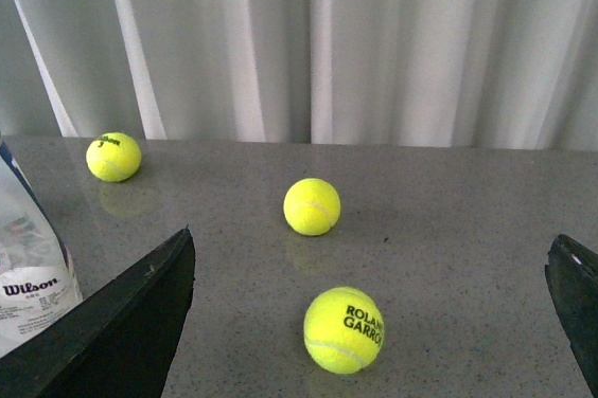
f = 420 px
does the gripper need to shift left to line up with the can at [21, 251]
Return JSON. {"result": true}
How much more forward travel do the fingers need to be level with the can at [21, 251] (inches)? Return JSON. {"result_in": 5.1}
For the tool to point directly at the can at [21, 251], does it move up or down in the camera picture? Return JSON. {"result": "down"}
